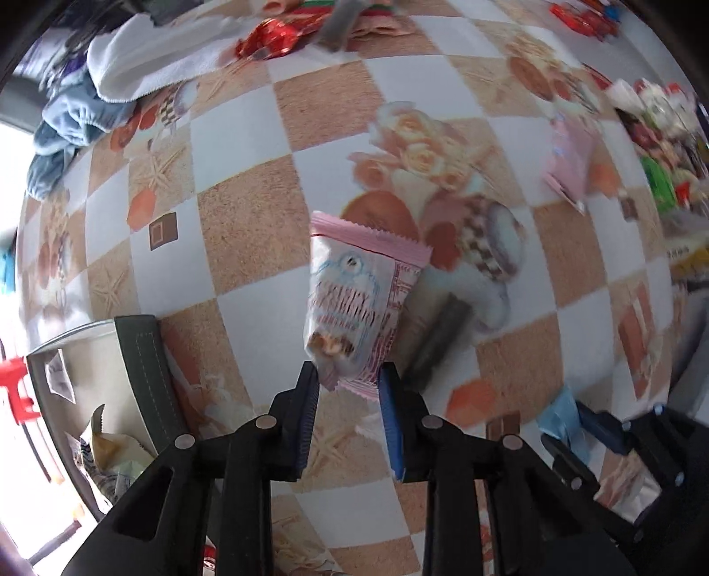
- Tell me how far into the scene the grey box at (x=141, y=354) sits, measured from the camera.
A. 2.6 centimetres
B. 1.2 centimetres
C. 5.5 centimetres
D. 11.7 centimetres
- D
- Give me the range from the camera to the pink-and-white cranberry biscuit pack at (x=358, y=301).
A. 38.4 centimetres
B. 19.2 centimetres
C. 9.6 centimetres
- C
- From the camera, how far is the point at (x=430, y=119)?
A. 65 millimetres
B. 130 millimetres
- B
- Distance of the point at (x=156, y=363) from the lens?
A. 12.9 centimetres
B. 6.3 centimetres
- A
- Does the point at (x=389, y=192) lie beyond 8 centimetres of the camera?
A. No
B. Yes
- B
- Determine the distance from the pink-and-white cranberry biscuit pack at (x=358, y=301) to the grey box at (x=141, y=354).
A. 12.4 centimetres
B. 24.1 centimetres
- A
